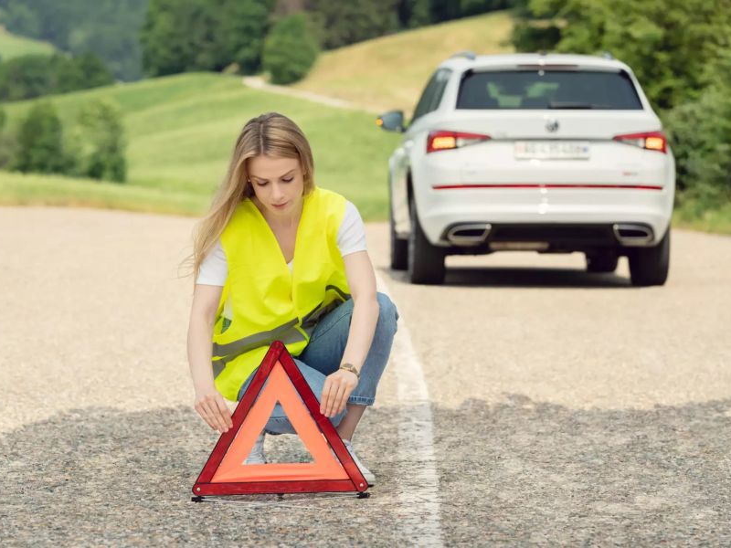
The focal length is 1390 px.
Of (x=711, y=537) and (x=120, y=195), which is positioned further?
(x=120, y=195)

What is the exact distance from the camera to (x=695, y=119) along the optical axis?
25.6 metres

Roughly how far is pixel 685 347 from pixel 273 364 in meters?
4.48

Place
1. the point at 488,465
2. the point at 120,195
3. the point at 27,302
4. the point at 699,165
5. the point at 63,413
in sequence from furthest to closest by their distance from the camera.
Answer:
1. the point at 120,195
2. the point at 699,165
3. the point at 27,302
4. the point at 63,413
5. the point at 488,465

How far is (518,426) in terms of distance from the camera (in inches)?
240

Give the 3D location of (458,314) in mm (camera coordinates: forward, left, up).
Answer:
(10240, -685, -300)

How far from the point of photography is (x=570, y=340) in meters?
8.85

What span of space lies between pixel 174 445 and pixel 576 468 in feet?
5.35

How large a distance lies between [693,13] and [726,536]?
2766 cm

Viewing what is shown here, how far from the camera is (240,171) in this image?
4.67m

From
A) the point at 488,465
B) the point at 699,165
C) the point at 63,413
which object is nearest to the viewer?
the point at 488,465

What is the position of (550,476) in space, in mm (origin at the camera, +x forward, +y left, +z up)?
(5087, -679, -742)

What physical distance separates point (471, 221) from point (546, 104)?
125cm

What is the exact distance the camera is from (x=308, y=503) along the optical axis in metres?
4.67

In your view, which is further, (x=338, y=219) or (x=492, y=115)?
(x=492, y=115)

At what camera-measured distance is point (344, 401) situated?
4.57 meters

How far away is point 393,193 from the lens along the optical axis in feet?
44.2

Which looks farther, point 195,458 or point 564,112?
point 564,112

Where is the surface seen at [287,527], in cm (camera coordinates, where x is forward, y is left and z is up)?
(433, 24, -79)

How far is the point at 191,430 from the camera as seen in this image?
5.99 m

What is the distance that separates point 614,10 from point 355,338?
2912cm

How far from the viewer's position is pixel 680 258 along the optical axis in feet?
52.1

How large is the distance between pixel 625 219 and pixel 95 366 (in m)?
5.16
